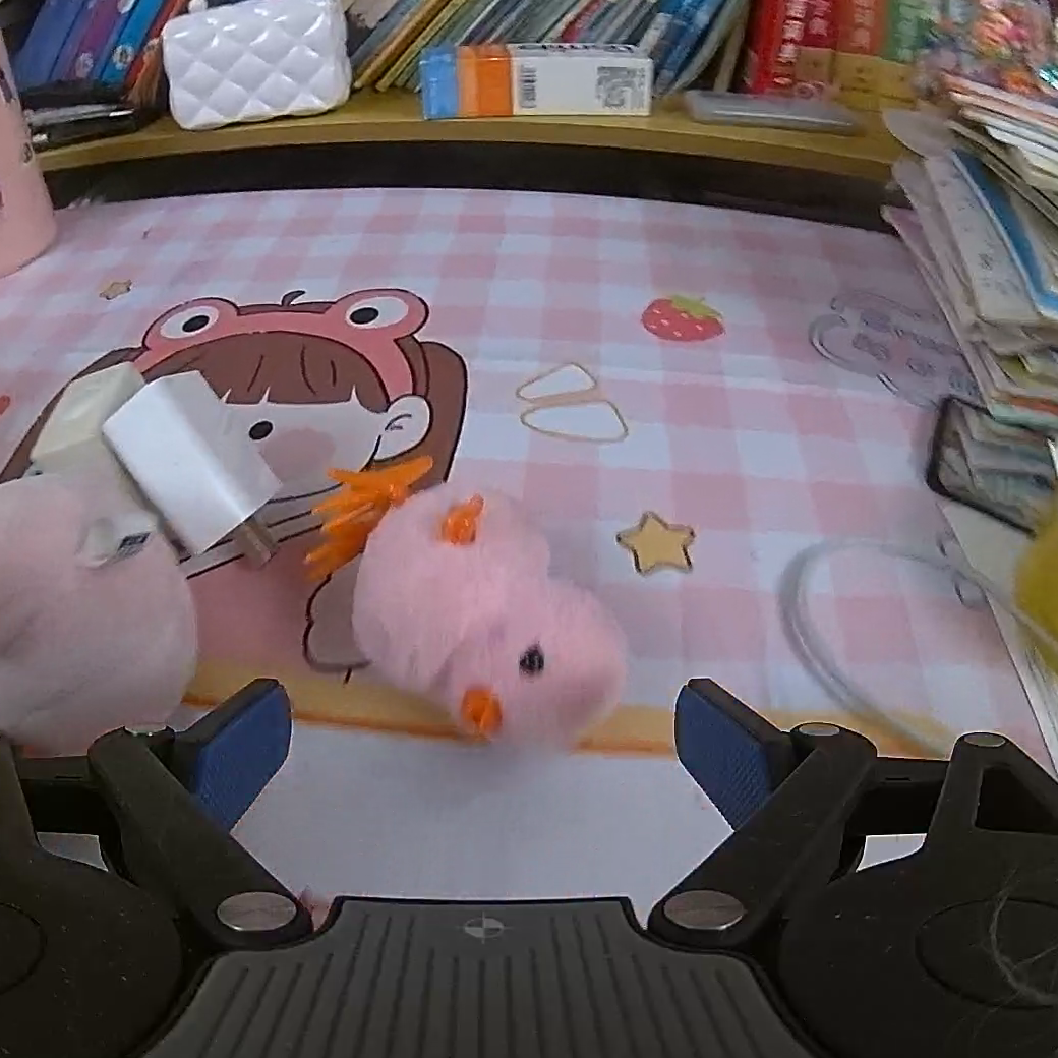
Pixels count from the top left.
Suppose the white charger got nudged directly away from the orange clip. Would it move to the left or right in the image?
left
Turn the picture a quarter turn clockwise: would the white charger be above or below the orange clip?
above
